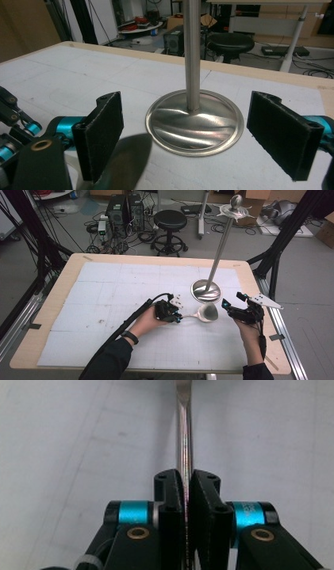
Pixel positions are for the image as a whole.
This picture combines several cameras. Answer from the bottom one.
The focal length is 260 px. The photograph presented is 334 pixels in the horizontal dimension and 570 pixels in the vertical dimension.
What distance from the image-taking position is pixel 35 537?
124 millimetres

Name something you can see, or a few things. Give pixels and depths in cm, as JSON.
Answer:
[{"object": "handle", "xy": [184, 426], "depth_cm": 12.6}]

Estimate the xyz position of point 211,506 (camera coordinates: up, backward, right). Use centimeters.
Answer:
(-0.9, -7.7, 1.3)

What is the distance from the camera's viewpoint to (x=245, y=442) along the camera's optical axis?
0.144m

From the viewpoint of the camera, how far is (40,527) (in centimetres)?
12.6

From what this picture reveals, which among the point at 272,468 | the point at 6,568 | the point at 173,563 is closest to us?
the point at 173,563

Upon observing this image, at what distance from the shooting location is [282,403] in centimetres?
15.4

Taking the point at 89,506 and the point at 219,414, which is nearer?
the point at 89,506

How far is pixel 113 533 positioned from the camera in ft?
0.248

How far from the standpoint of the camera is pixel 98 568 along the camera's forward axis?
0.206 ft

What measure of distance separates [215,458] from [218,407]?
0.033 meters

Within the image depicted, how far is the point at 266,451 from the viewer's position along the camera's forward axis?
5.60 inches

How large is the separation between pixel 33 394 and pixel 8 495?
0.207 ft

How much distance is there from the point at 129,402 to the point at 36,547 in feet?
0.304

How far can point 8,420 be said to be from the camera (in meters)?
0.149

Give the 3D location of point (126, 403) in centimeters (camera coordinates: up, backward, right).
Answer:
(4.2, -15.3, -2.4)

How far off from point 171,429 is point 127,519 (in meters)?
0.080

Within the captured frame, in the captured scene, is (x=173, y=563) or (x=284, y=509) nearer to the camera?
(x=173, y=563)
